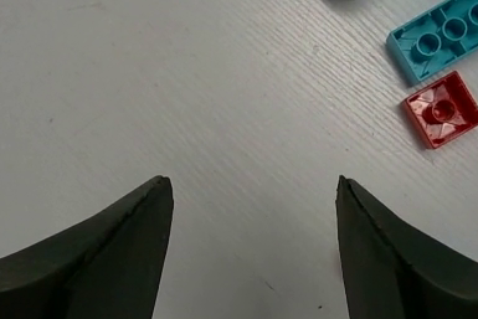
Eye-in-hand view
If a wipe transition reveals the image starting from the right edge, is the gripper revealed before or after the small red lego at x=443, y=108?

after

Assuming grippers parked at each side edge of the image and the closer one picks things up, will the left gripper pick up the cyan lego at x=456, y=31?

no

